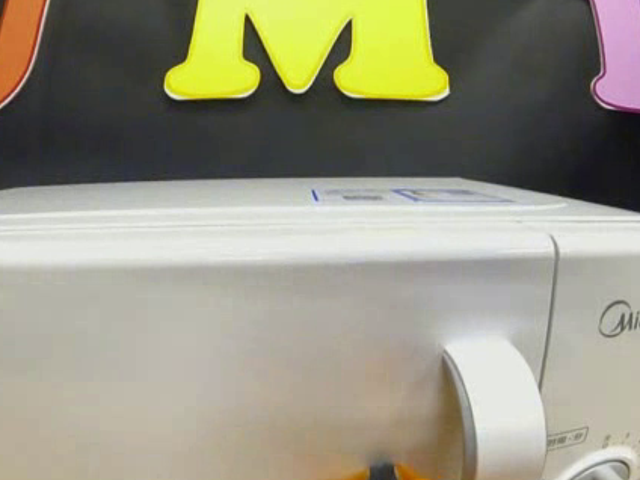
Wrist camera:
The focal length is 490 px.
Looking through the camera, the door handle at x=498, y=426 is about 0.102 metres away.
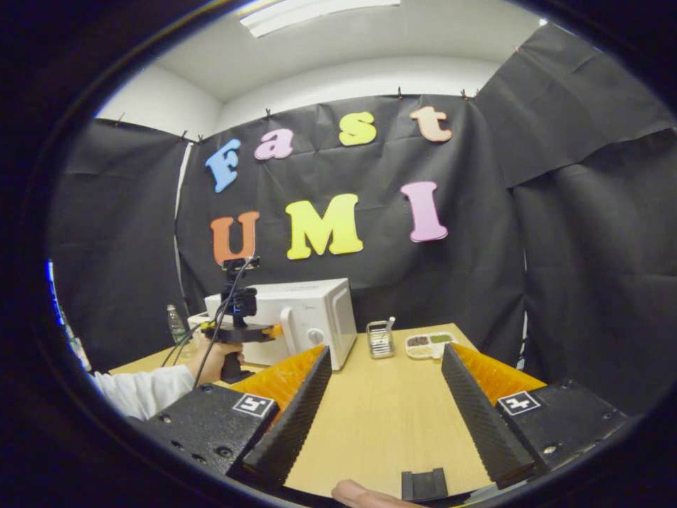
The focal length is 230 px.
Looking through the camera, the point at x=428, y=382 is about 0.417 metres away.
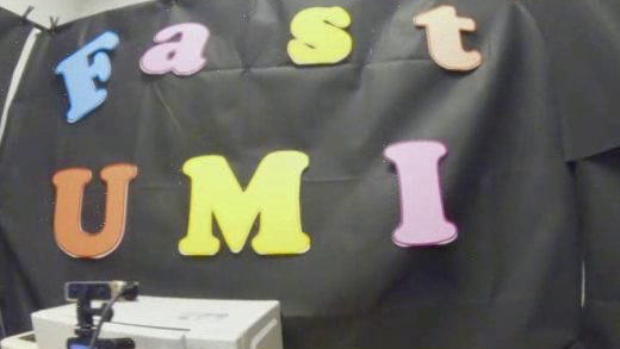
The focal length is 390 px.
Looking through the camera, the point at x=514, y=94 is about 1.000 metres away.
